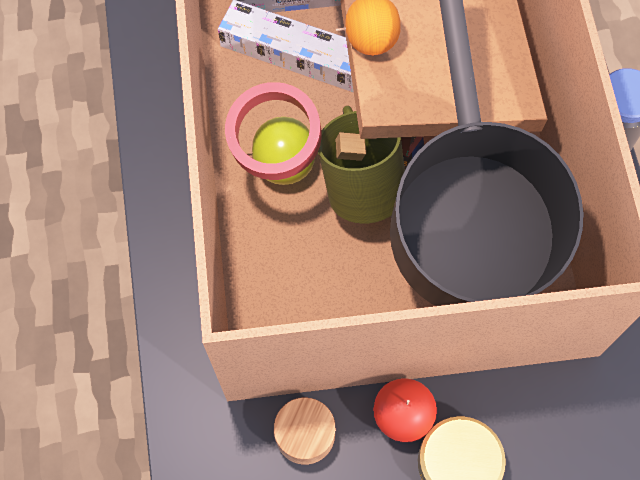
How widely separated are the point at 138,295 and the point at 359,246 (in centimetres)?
25.0

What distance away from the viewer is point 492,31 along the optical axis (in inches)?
40.28

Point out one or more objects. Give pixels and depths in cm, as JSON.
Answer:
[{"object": "block", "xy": [350, 146], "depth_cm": 100.7}]

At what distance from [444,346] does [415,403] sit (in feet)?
0.247

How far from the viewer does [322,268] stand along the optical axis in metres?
1.062

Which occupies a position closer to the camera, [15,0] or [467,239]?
[467,239]

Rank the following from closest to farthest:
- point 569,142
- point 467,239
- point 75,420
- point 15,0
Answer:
point 467,239 → point 569,142 → point 75,420 → point 15,0

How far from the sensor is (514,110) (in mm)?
976

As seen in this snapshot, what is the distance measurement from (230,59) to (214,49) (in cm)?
2.5

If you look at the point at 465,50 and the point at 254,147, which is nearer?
the point at 465,50

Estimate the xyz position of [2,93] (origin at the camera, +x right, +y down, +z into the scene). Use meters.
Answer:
(-0.645, -0.298, 1.946)

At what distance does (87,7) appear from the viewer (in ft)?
6.641

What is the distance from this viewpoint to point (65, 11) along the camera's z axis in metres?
2.021

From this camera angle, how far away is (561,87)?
1.024 metres

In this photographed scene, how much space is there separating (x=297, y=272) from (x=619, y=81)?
403 millimetres

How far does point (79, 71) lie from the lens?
6.446 ft

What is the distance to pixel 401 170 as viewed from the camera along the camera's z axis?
997mm

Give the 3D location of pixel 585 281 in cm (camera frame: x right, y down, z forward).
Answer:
(28.2, 4.4, 101.8)
